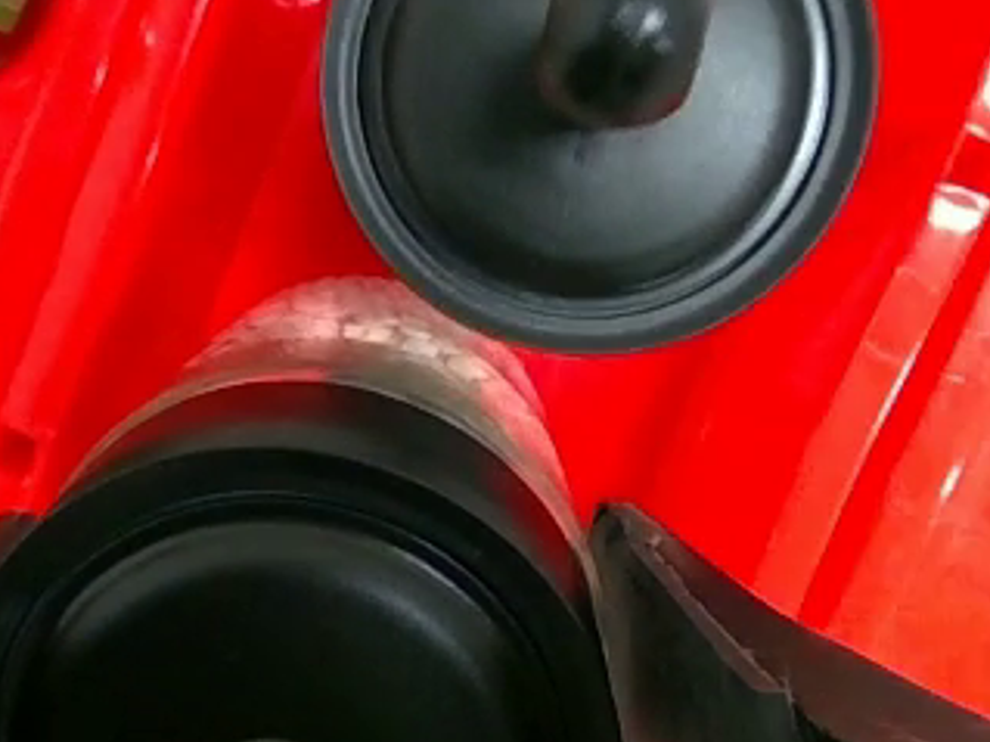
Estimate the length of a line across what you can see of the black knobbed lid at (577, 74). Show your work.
Actual size ≈ 6.0 cm
Edge pixels: (327, 74), (873, 74)
Size in pixels = 873 - 327 = 546 px
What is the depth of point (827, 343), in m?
0.182
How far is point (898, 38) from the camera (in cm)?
17.7
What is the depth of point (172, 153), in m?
0.179
